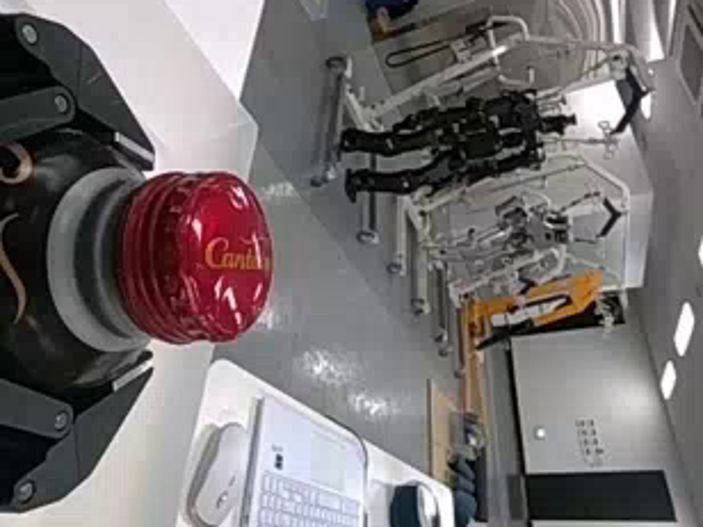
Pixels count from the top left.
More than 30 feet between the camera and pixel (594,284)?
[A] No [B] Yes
A
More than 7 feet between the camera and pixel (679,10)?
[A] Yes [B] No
A
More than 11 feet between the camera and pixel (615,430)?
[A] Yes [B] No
A
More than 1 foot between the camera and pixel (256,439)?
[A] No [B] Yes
B
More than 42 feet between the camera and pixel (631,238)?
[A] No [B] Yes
A
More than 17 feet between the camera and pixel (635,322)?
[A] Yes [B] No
A
